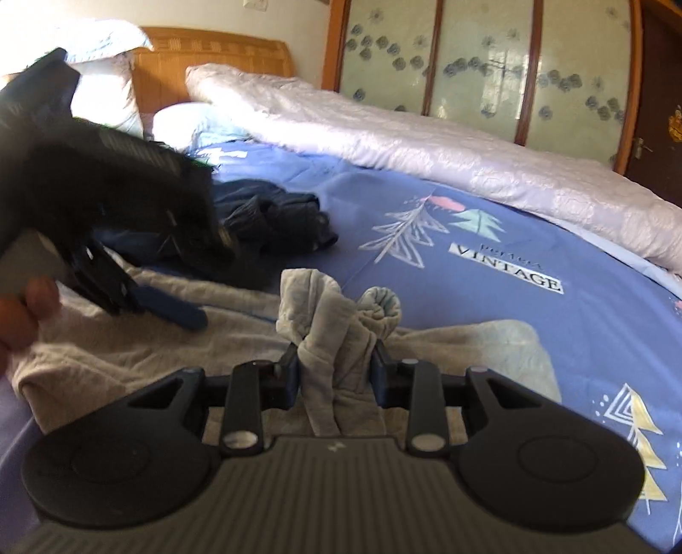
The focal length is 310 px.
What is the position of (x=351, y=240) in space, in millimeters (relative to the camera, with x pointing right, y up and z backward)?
(20, 38, -371)

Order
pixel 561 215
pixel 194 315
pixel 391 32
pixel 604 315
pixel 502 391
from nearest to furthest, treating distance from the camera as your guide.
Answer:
pixel 502 391
pixel 194 315
pixel 604 315
pixel 561 215
pixel 391 32

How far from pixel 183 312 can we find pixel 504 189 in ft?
2.034

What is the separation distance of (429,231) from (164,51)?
118.7 centimetres

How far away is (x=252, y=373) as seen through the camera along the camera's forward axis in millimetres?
86

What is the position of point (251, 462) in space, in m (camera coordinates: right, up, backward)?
(-0.015, -0.035, -0.049)

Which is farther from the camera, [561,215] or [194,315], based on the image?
[561,215]

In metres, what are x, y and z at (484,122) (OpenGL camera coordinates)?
(0.910, 0.916, -1.627)

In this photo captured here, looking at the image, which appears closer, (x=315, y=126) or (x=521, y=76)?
(x=315, y=126)

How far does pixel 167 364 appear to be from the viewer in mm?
158

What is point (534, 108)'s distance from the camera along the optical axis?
1.403 metres

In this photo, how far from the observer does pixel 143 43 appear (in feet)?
1.692

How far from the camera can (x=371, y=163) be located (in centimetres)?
69.5

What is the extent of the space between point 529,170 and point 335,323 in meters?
0.691

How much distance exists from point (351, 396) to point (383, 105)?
212.7 centimetres

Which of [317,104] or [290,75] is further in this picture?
[290,75]

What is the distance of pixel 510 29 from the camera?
1241 millimetres

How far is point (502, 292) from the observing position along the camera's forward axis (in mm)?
311

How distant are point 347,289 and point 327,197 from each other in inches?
9.62

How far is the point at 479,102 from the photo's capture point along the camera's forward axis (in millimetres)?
1585

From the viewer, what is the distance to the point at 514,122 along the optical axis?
5.002 ft

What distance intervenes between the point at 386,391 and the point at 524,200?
618mm

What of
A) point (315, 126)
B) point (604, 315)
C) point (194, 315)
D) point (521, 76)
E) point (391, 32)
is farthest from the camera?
point (391, 32)
